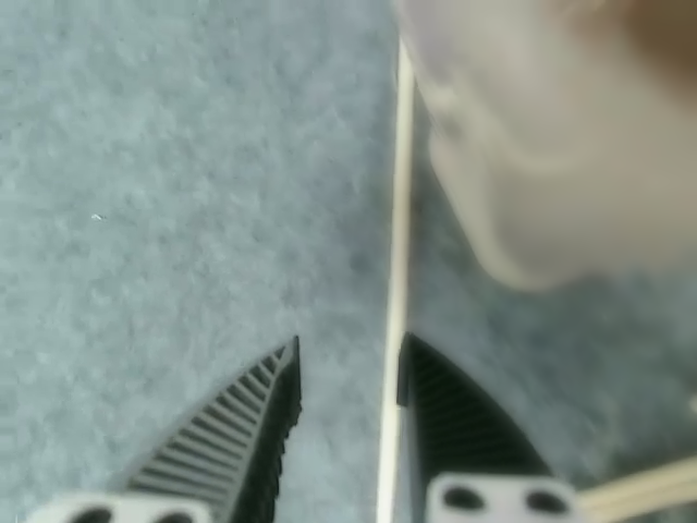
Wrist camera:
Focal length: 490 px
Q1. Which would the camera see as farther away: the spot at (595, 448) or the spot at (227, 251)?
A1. The spot at (227, 251)

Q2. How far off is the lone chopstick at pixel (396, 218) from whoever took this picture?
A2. 0.180 m

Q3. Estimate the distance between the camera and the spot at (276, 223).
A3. 0.192 m

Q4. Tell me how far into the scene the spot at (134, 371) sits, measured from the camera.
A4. 0.207 m

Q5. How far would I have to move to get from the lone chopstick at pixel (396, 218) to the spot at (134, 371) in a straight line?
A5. 0.127 m

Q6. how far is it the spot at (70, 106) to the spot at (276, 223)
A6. 0.113 m

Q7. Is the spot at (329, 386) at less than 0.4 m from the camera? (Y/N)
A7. Y

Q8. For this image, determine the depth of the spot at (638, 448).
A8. 0.157 m

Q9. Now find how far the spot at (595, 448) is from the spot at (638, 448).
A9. 0.013 m

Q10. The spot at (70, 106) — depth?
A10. 0.219 m

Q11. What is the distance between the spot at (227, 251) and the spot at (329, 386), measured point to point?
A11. 0.067 m

